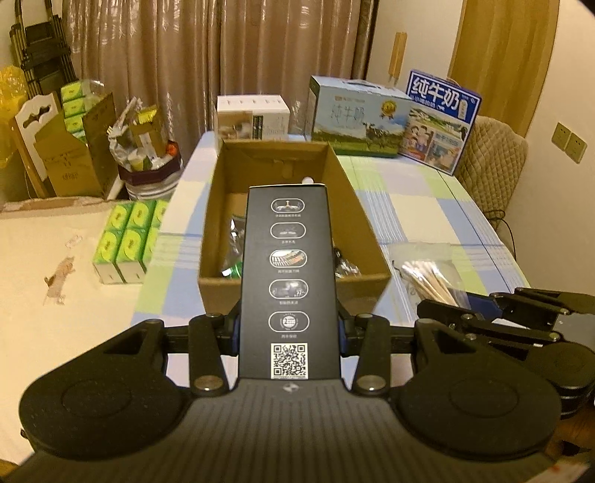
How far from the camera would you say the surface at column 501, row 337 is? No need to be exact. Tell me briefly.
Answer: It's 11 cm away.
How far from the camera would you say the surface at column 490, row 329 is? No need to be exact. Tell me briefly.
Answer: It's 12 cm away.
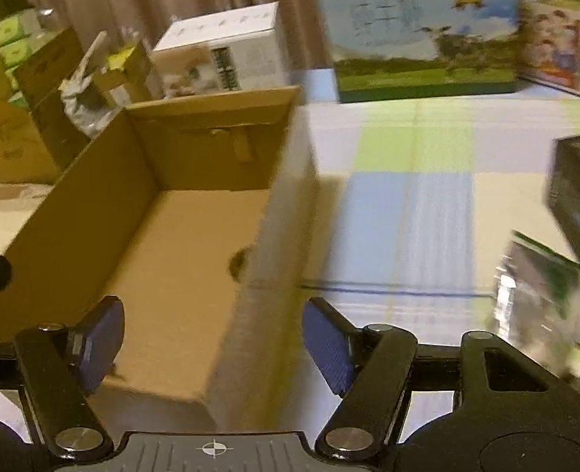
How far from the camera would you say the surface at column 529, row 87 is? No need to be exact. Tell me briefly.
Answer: It's 60 cm away.
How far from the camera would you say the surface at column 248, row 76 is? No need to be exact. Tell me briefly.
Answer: It's 62 cm away.
